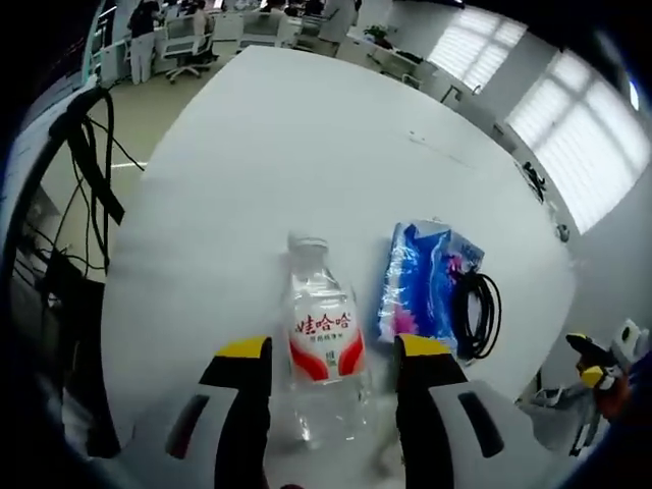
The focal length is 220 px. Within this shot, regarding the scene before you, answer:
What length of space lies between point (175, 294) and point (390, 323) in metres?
0.189

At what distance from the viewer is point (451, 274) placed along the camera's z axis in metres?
0.236

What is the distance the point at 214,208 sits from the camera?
196 mm

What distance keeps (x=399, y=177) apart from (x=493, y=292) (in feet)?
0.827

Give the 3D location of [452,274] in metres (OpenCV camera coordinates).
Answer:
(0.149, 0.039, 0.237)

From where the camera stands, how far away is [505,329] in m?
0.255

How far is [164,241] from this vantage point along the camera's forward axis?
161 mm

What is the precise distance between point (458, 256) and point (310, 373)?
0.769ft

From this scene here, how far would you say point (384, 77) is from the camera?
27.44 inches

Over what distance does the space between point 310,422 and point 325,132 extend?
0.377 metres

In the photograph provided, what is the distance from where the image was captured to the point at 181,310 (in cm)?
14.3

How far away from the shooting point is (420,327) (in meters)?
0.169

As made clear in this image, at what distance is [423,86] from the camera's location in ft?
7.760

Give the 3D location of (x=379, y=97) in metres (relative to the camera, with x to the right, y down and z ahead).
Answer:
(0.134, -0.421, 0.511)

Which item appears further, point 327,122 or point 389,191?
point 327,122

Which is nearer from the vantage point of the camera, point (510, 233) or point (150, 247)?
point (150, 247)

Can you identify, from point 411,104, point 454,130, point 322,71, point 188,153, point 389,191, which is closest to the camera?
point 188,153
